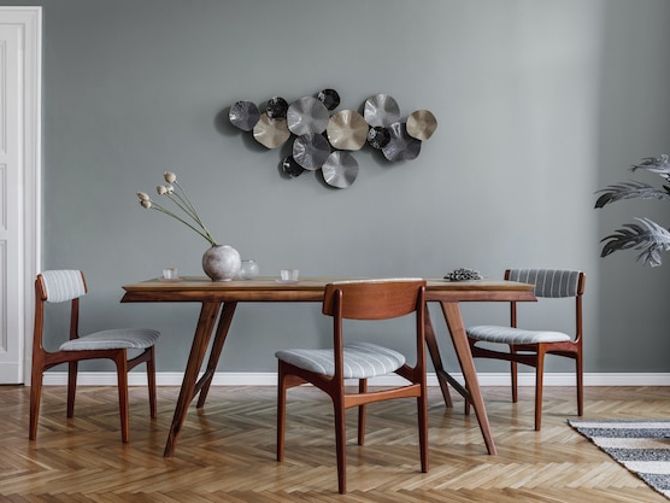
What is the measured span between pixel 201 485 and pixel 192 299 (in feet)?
2.39

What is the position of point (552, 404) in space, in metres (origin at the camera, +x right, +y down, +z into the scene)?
(1.23, 0.86, 4.01)

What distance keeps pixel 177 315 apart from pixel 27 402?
1008 millimetres

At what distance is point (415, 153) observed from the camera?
4.55 meters

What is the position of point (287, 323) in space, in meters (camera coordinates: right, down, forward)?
(-0.31, 0.46, 4.55)

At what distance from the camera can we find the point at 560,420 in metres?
3.64

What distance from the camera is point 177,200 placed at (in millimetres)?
4490

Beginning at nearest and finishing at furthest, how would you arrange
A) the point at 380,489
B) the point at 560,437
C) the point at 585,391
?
the point at 380,489 < the point at 560,437 < the point at 585,391

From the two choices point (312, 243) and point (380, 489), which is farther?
point (312, 243)

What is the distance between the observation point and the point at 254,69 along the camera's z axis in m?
4.54

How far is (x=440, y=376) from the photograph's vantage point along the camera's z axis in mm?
3725

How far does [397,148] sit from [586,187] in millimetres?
1255

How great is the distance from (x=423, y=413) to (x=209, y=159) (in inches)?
96.3

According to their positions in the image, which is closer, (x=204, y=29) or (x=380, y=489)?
(x=380, y=489)

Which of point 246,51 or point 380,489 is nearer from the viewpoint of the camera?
point 380,489

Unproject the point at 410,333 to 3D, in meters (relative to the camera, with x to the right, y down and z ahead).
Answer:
(0.48, 0.53, 4.56)

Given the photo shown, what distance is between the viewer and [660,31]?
4604 millimetres

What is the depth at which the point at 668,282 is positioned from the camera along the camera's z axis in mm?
4608

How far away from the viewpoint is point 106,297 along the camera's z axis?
14.8 ft

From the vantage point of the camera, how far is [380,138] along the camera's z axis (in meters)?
4.53

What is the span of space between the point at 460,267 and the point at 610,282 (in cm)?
98

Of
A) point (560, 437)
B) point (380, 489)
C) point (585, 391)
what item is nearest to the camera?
point (380, 489)

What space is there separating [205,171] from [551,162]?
7.33 ft
